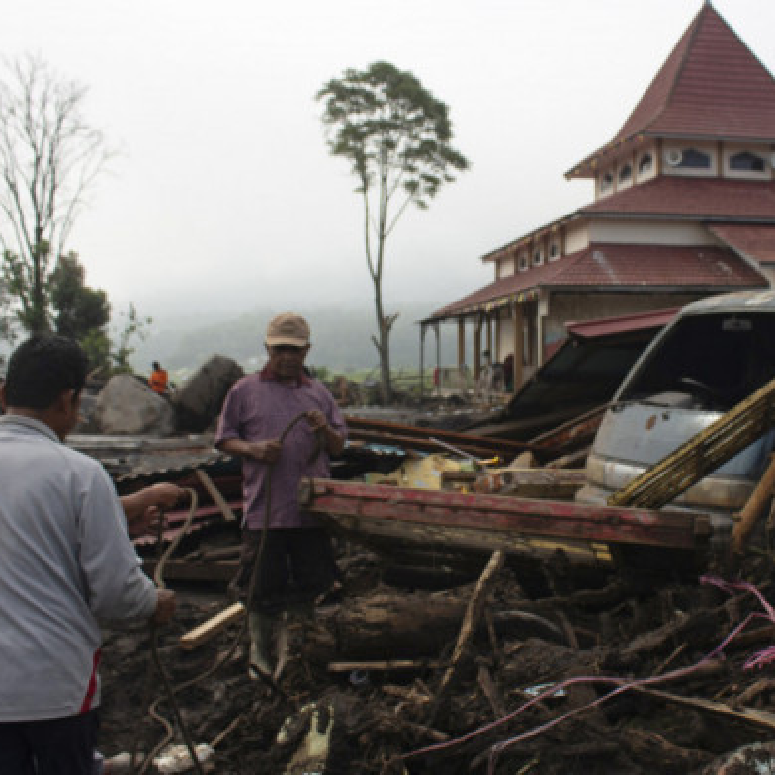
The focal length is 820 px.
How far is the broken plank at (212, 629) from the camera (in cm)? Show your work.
Edge pixels: (179, 646), (244, 606)
Real size ≈ 41.7 cm
Size in pixels = √((244 − 179)² + (646 − 606)²) = 76 px
Distance from the camera = focal length × real size / size in pixels = 820 × 41.7 / 76 = 449.9 cm
